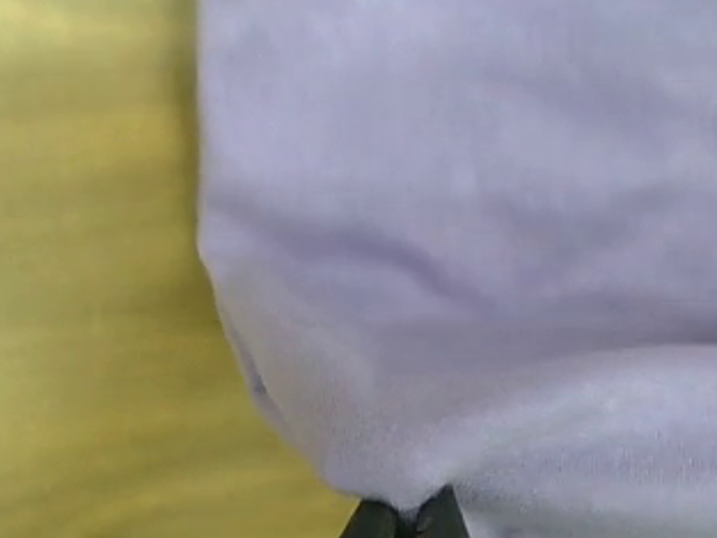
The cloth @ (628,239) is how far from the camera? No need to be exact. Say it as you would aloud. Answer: twenty-four centimetres
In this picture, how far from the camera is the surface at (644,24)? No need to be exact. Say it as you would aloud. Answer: twenty-three centimetres
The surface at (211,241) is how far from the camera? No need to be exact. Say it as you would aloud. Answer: twenty-two centimetres
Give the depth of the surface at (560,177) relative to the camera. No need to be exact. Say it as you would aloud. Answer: twenty-three centimetres
